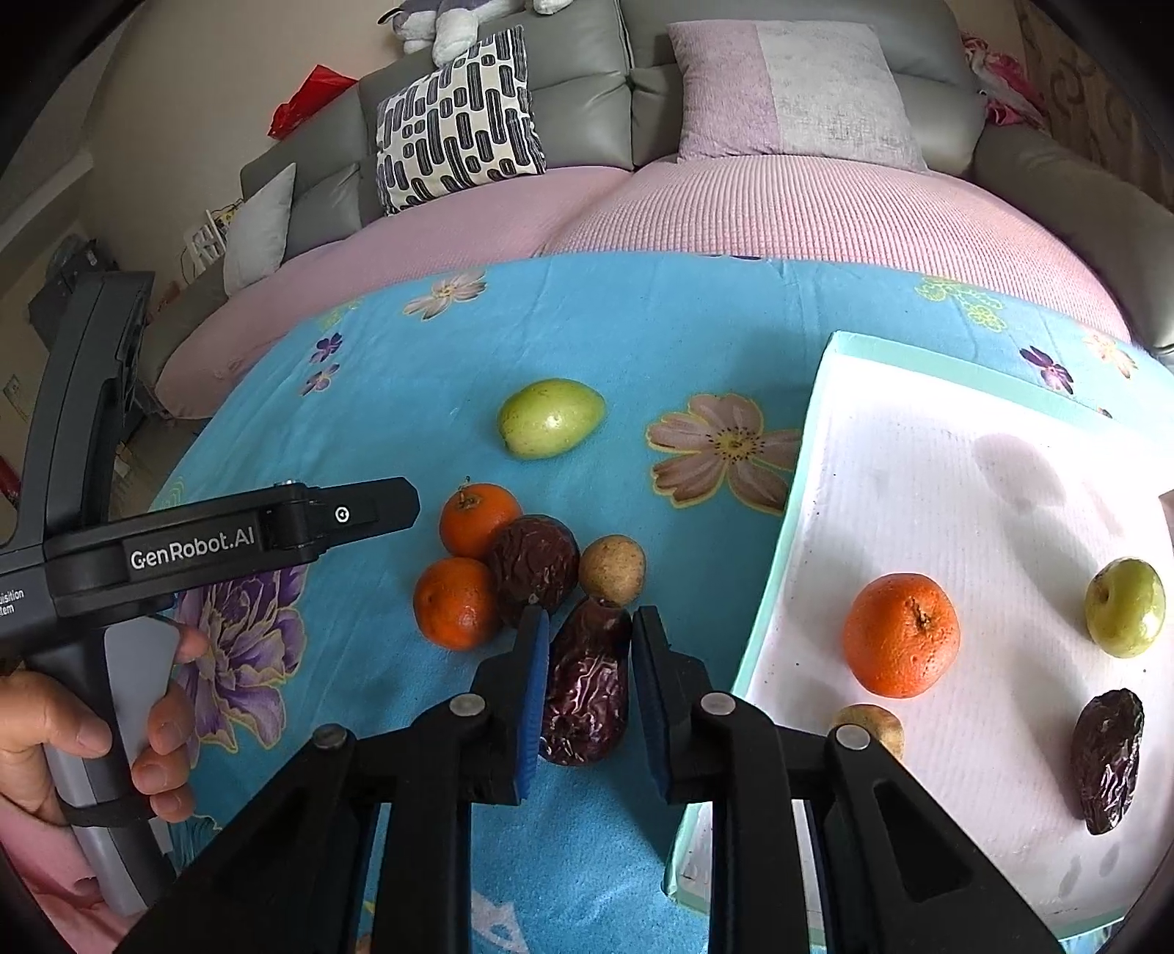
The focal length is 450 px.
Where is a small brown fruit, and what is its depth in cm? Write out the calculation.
Position in the image: (613, 564)
Endpoints: (582, 557), (644, 578)
Size in pixels = √((644 − 582)² + (578 − 557)²) = 65 px
Actual size ≈ 2.3 cm
Distance from the camera = focal length × actual size / size in pixels = 450 × 2.3 / 65 = 15.9 cm
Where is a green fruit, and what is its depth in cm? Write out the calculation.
Position in the image: (548, 415)
Endpoints: (504, 439), (597, 393)
Size in pixels = √((597 − 504)² + (439 − 393)²) = 104 px
Actual size ≈ 5.0 cm
Distance from the camera = focal length × actual size / size in pixels = 450 × 5.0 / 104 = 21.6 cm
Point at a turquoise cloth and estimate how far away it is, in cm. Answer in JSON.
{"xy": [695, 349], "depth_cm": 24.1}
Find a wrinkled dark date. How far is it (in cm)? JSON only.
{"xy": [585, 713], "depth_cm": 11.0}
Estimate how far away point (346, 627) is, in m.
0.182
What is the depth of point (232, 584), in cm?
22.0
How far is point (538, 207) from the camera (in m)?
0.552
